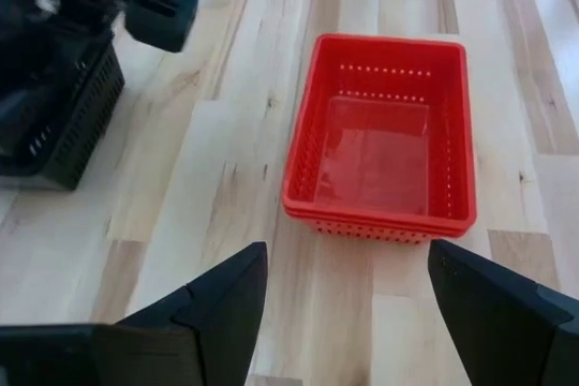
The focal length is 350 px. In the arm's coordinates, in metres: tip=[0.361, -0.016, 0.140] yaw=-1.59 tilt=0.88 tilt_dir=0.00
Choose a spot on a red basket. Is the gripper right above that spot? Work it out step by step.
Red basket: pixel (380, 177)
Spot straight below the gripper: (335, 334)
Gap right in the image ≈ 0.041 m
Gap up in the image ≈ 0.122 m
Image right, in the arm's axes = (cos(yaw), sin(yaw)) = (cos(-1.59), sin(-1.59)) = (-0.019, -1.000)
Image up, in the arm's axes = (-sin(yaw), cos(yaw)) = (1.000, -0.019)
Move = gap right × image right + gap up × image up = 0.041 × (-0.019, -1.000) + 0.122 × (1.000, -0.019) = (0.121, -0.043) m
Goal = tip + move = (0.361, -0.016) + (0.121, -0.043) = (0.482, -0.059) m
Distance to move = √(0.121² + (-0.043)²) = 0.128 m
Lined up (within 0.02 m)? 0.128 ≥ 0.02, so no
